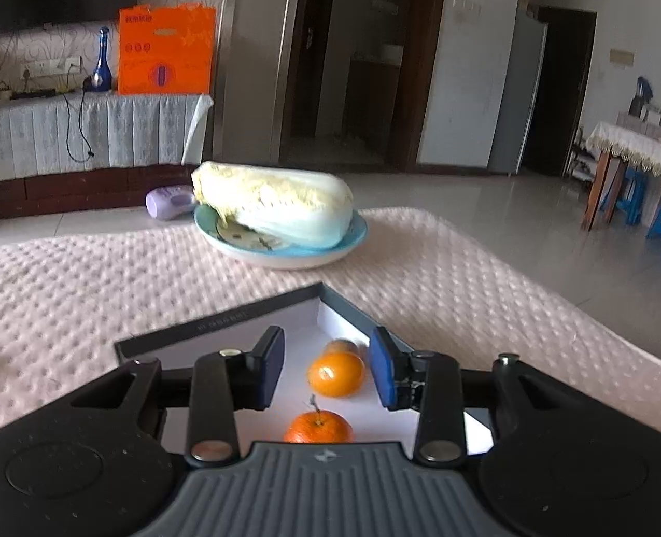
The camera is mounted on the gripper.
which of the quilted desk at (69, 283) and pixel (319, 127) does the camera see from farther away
Pixel (319, 127)
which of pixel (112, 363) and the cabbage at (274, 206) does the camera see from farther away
The cabbage at (274, 206)
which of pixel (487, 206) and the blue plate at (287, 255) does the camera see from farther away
Pixel (487, 206)
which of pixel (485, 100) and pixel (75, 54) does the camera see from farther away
Pixel (485, 100)
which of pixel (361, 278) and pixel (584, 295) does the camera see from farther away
Pixel (584, 295)
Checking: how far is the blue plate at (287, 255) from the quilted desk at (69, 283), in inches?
9.3 inches
